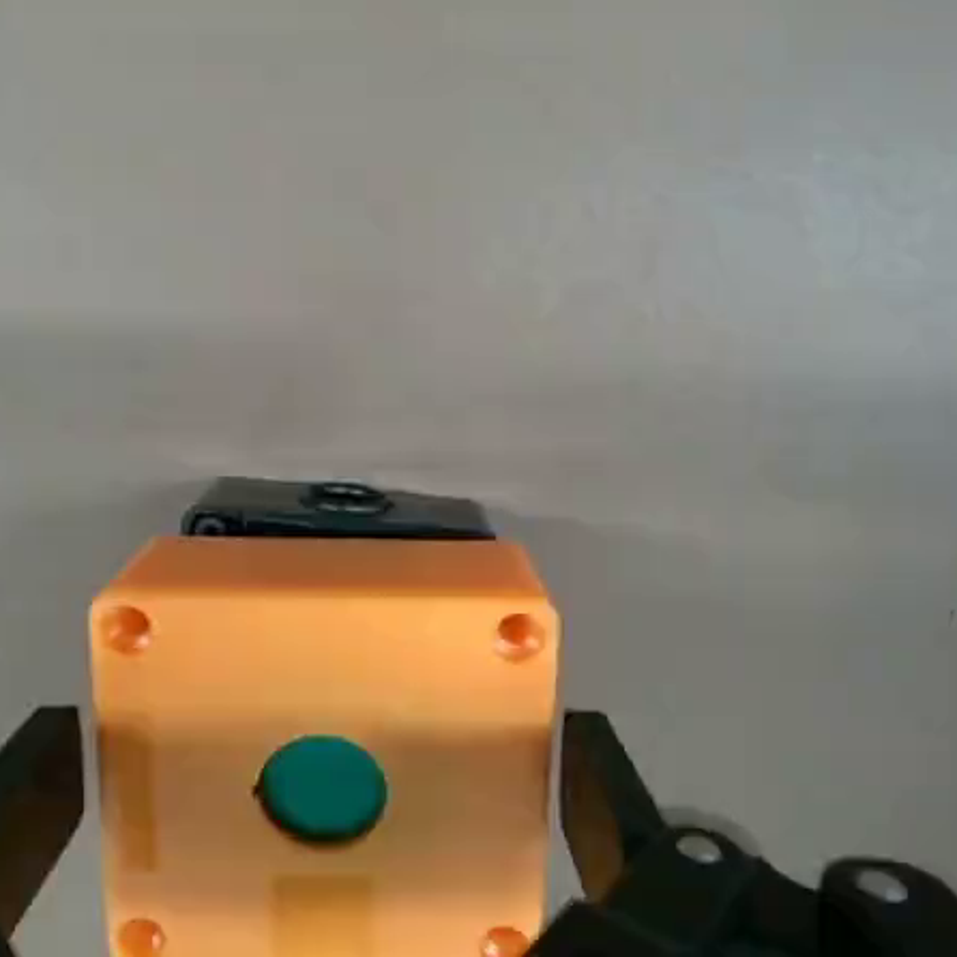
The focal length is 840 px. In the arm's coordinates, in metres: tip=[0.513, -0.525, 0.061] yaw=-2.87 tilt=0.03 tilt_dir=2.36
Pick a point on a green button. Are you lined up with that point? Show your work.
Green button: pixel (320, 786)
Where the gripper would land: (326, 723)
Error right in the picture ≈ 0.000 m
Error up in the picture ≈ -0.002 m
Picture right, in the arm's axes = (cos(yaw), sin(yaw)) = (cos(-2.87), sin(-2.87)) = (-0.963, -0.268)
Picture up, in the arm's axes = (-sin(yaw), cos(yaw)) = (0.268, -0.963)
Move = error right · picture right + error up · picture up = 0.000 · (-0.963, -0.268) + (-0.002) · (0.268, -0.963) = (-0.001, 0.002) m
New position = tip + move = (0.513, -0.525) + (-0.001, 0.002) = (0.512, -0.523) m
Distance to move = √((-0.001)² + 0.002²) = 0.002 m
Lined up (within 0.02 m)? 0.002 < 0.02, so yes
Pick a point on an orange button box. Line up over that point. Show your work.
Orange button box: pixel (325, 668)
Where the gripper would land: (326, 723)
Error right in the picture ≈ 0.001 m
Error up in the picture ≈ 0.018 m
Picture right, in the arm's axes = (cos(yaw), sin(yaw)) = (cos(-2.87), sin(-2.87)) = (-0.963, -0.268)
Picture up, in the arm's axes = (-sin(yaw), cos(yaw)) = (0.268, -0.963)
Move = error right · picture right + error up · picture up = 0.001 · (-0.963, -0.268) + 0.018 · (0.268, -0.963) = (0.004, -0.018) m
New position = tip + move = (0.513, -0.525) + (0.004, -0.018) = (0.517, -0.543) m
Distance to move = √(0.004² + (-0.018)²) = 0.018 m
Lined up before moving (within 0.02 m)? 0.018 < 0.02, so yes
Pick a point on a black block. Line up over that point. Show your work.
Black block: pixel (342, 509)
Where the gripper would land: (326, 723)
Error right in the picture ≈ 0.003 m
Error up in the picture ≈ 0.032 m
Picture right, in the arm's axes = (cos(yaw), sin(yaw)) = (cos(-2.87), sin(-2.87)) = (-0.963, -0.268)
Picture up, in the arm's axes = (-sin(yaw), cos(yaw)) = (0.268, -0.963)
Move = error right · picture right + error up · picture up = 0.003 · (-0.963, -0.268) + 0.032 · (0.268, -0.963) = (0.006, -0.032) m
New position = tip + move = (0.513, -0.525) + (0.006, -0.032) = (0.519, -0.557) m
Distance to move = √(0.006² + (-0.032)²) = 0.033 m
Lined up before moving (within 0.02 m)? 0.033 ≥ 0.02, so no
